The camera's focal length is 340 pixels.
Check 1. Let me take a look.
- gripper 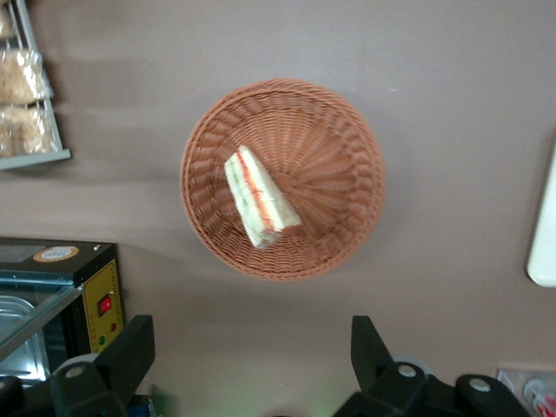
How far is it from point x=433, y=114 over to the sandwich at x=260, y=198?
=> 28.8 centimeters
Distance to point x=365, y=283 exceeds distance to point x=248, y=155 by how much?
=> 10.4 centimeters
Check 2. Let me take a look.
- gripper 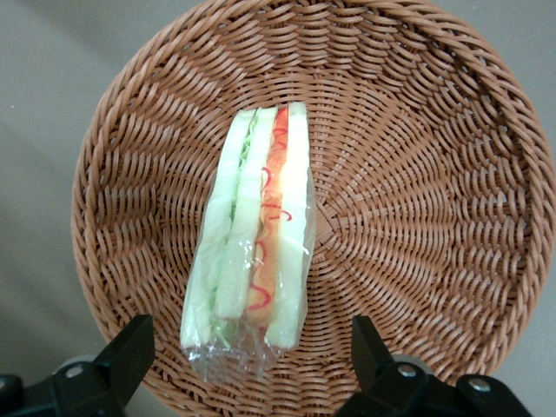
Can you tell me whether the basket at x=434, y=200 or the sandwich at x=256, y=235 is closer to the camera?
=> the sandwich
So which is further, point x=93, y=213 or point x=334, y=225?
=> point x=334, y=225
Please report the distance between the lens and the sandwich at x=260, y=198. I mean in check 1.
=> 44.6 centimeters
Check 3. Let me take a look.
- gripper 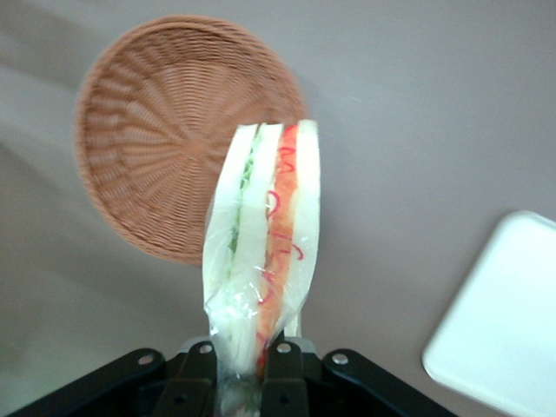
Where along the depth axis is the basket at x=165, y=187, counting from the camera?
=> 45.8 centimeters
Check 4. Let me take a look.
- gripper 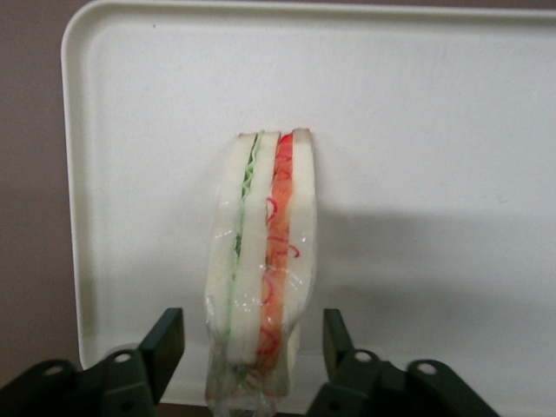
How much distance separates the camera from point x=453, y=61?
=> 20.5 centimeters
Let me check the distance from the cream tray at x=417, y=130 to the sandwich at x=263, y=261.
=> 13.2 centimeters
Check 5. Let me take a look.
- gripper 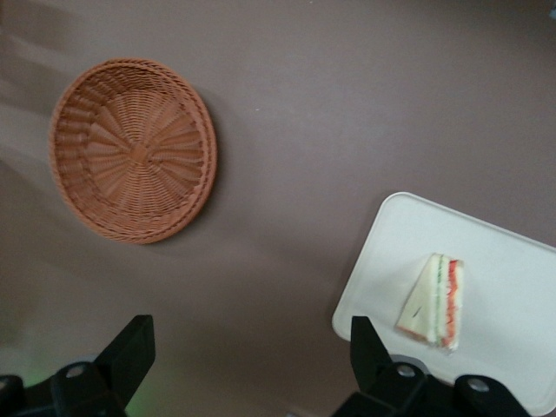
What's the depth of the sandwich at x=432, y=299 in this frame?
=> 48.9 centimeters
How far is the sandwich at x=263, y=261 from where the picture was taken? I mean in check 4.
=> 15.7 centimeters
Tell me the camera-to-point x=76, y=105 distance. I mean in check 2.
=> 24.6 centimeters
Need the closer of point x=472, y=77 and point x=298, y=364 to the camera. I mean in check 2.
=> point x=472, y=77
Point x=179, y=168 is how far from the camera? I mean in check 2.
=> 24.1 centimeters
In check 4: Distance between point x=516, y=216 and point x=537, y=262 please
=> 3.5 centimeters
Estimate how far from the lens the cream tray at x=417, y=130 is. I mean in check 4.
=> 21.2 centimeters
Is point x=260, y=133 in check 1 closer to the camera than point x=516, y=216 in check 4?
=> no
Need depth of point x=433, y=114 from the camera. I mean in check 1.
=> 49.7 centimeters
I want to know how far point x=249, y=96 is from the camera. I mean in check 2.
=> 23.4 centimeters
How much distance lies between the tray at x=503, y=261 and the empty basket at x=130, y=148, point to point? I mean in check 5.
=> 63.8 centimeters
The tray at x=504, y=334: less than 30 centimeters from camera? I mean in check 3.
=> no
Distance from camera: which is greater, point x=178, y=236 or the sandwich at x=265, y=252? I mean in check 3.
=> point x=178, y=236
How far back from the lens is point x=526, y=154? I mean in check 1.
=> 50.6 centimeters
